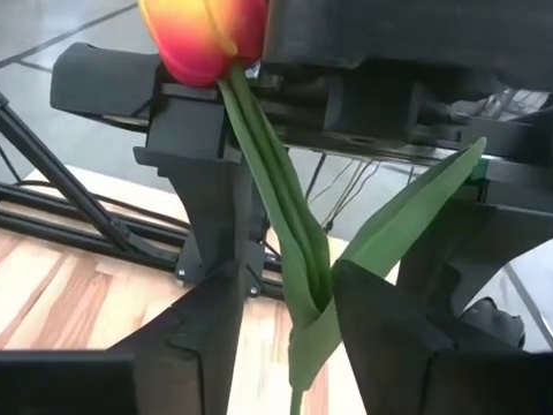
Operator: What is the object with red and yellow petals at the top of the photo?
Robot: It is a tulip, which looks artificial.
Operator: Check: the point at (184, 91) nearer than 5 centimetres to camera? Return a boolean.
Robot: false
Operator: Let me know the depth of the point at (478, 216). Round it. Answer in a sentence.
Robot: It's about 11 centimetres away.
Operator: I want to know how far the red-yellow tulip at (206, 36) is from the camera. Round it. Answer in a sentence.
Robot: Its depth is about 9 centimetres.
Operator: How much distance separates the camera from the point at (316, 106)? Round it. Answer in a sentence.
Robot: The depth is 11 centimetres.
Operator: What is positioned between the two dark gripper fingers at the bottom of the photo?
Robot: The green stem and leaves of an artificial-looking flower are between the gripper fingers.
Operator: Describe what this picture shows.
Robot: A dark robotic gripper is around the stem of a red and yellow tulip, with black equipment and a light wood surface behind it.
